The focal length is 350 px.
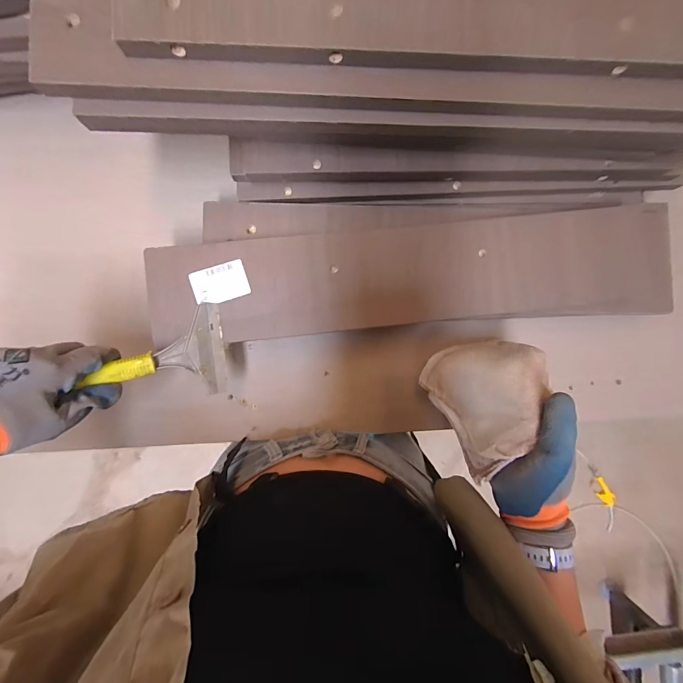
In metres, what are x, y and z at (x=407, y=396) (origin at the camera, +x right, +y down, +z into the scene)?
(0.092, 0.076, 0.486)

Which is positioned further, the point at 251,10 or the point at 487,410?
the point at 487,410

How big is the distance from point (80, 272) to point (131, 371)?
0.21 meters

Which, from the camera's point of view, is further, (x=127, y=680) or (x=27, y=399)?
(x=27, y=399)

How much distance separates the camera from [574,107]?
1.055 feet

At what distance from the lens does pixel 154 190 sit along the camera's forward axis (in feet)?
1.53

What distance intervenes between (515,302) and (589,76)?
0.23 m

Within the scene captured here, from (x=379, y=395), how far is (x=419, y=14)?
0.40 m

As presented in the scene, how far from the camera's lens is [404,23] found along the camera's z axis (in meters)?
0.28

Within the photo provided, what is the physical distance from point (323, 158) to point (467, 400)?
0.32m

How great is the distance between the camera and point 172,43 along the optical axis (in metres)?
0.28

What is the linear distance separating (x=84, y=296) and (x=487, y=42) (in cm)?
53.0

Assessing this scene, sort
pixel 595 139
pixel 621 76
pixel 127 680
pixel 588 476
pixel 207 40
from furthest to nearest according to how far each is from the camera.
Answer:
pixel 588 476 > pixel 595 139 > pixel 621 76 > pixel 207 40 > pixel 127 680

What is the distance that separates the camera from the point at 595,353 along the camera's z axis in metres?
1.39

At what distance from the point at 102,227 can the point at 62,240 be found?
5.1cm

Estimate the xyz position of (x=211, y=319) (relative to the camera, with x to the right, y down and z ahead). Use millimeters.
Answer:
(-145, -25, 399)

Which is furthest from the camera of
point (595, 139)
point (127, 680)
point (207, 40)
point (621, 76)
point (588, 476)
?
point (588, 476)

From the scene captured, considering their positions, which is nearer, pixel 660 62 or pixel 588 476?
pixel 660 62

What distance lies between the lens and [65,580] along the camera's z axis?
0.26 meters

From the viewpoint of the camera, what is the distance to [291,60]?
0.956 ft

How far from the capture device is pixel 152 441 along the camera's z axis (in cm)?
47.3

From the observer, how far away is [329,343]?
47.8cm

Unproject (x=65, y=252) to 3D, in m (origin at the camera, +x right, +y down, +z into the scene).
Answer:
(-0.360, -0.116, 0.470)
